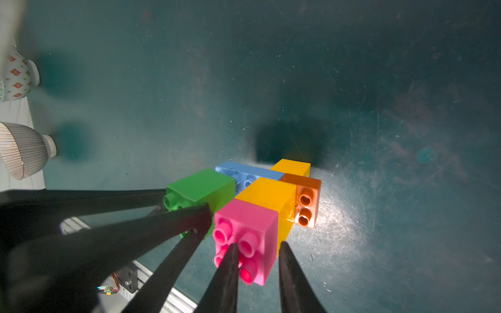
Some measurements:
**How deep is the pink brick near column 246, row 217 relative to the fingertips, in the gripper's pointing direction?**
0.6 cm forward.

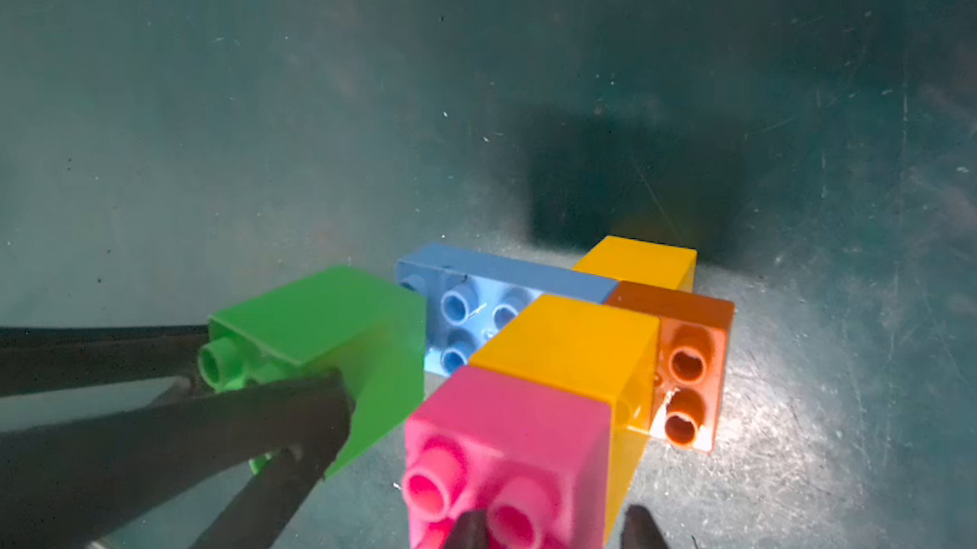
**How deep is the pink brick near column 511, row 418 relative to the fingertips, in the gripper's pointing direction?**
0.9 cm forward.

